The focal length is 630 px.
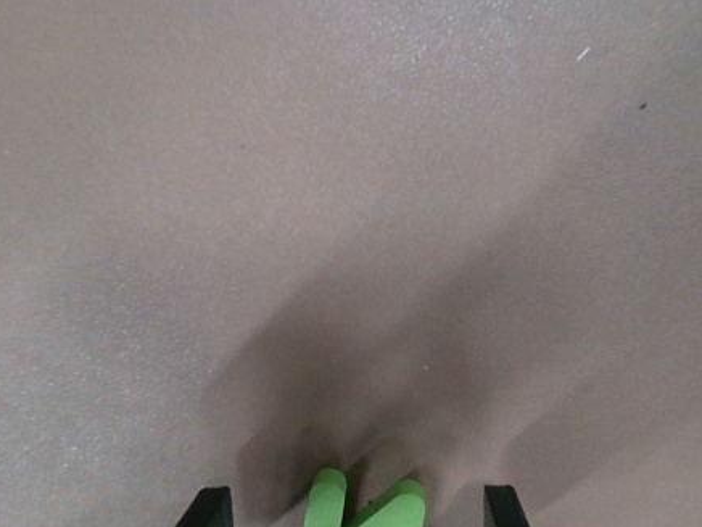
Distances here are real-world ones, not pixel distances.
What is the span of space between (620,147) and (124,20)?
118 millimetres

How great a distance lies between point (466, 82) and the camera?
14.4 centimetres

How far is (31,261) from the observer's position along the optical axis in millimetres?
156

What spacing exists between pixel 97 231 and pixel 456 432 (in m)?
0.10

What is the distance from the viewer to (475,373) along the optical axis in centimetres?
15.4

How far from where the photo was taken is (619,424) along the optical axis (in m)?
0.15

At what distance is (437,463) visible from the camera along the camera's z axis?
6.22 inches

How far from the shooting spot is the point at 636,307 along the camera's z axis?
0.490 ft

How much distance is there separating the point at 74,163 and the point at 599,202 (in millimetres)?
125

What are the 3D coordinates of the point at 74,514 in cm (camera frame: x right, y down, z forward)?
(-7.2, 6.6, 16.5)

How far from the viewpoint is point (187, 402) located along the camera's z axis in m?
0.16

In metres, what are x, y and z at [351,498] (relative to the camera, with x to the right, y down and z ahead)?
(0.000, 0.061, 0.161)

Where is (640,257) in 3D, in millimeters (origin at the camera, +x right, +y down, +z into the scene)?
(71, -2, 148)

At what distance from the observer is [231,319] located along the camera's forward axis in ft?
0.51

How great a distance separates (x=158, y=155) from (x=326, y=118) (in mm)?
40

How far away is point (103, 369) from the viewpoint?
15.9 centimetres

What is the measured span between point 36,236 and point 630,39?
14.7 centimetres

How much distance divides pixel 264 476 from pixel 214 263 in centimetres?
5.6
